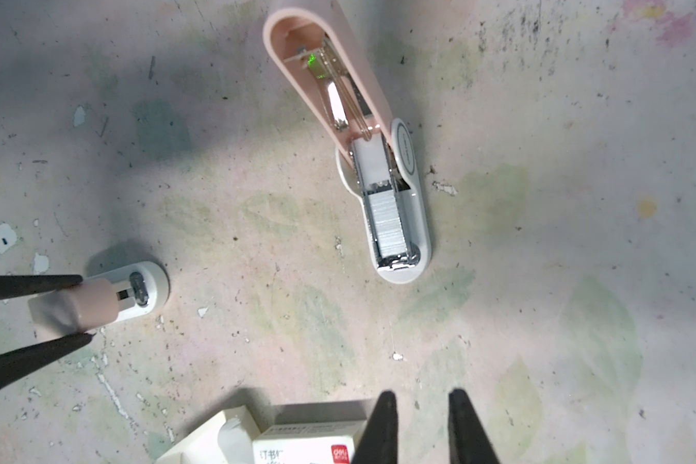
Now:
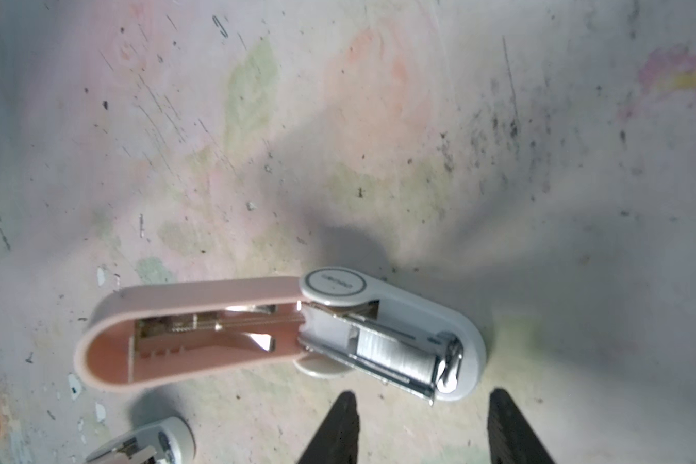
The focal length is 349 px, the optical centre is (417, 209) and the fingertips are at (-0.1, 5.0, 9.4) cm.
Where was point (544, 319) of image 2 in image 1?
[533, 167]
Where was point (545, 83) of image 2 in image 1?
out of view
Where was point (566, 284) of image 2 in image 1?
[552, 142]
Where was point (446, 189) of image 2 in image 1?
[476, 65]
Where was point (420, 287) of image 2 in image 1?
[440, 139]
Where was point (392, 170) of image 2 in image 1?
[434, 45]
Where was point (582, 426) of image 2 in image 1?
[546, 246]
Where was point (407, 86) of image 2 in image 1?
out of view
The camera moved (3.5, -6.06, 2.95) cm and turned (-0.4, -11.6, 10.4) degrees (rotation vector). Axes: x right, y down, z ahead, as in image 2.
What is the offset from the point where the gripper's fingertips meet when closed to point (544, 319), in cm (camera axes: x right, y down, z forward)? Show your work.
Same point in image 1: (533, 167)
Lens distortion: small
Without the rotation = (533, 167) rotated by (0.4, 11.6, -10.4) degrees = (607, 132)
Parallax in y = 132 − 319 = -187 px
Pixels from centre = 132 − 209 = -77 px
Depth = (focal length × move down − pixels from centre × move ahead) ÷ parallax = (349 × (-6.06) − (-77) × 2.95) ÷ (-187) = (-2114.94 − (-227.15)) ÷ (-187) = -1887.79 ÷ (-187) = 10.1 cm
Right of the camera ≈ 3.7 cm
Down from the camera ≈ 3.0 cm
Offset = (right, down, depth) − fingertips = (3.7, 3.0, 10.1) − (-0.1, 5.0, 9.4) = (3.8, -2.0, 0.7) cm
Between the fingers? maybe
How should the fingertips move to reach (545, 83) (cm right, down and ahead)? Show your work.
Same point in image 1: out of view, so can't triangulate
Depth by eye ≈ 10.0 cm
Right of the camera ≈ 3.6 cm
Down from the camera ≈ -3.4 cm
Offset = (right, down, depth) − fingertips = (3.6, -3.4, 10.0) − (-0.1, 5.0, 9.4) = (3.7, -8.4, 0.6) cm
Between the fingers? no
